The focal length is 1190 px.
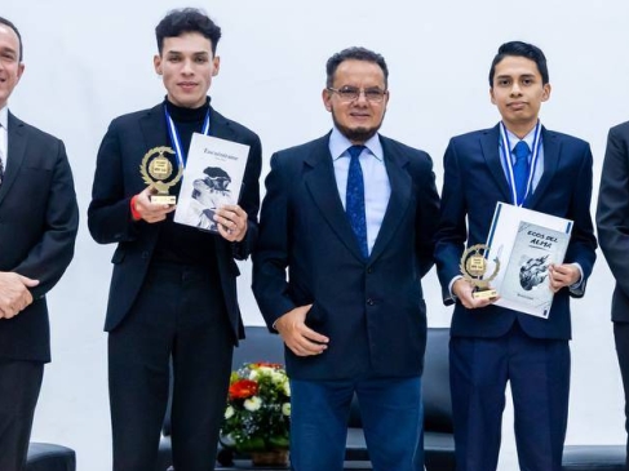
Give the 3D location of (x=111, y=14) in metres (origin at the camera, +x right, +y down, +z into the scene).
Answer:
(-0.97, -1.07, 5.87)

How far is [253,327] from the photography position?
5.50 metres

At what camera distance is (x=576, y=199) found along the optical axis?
11.3 feet

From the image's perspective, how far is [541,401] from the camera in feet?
10.9

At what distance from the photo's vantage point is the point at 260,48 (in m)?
5.83

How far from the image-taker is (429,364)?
17.3ft

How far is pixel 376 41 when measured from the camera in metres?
5.81

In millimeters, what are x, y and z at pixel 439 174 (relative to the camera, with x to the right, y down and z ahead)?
(599, -290, 5673)

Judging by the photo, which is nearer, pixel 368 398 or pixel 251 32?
pixel 368 398

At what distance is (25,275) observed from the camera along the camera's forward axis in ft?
11.2

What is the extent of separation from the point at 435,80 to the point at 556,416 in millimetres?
2733

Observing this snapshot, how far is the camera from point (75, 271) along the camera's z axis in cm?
583

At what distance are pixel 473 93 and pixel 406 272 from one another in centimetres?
247

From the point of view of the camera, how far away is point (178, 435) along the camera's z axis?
3375mm

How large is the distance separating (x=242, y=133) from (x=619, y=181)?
109 cm

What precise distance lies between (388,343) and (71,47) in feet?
10.1

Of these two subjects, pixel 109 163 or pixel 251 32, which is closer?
pixel 109 163

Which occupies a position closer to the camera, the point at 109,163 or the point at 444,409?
the point at 109,163

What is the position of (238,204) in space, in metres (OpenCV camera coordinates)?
(-0.21, -0.09, 3.32)

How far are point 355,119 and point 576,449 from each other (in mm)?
1339

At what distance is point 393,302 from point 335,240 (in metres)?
0.24
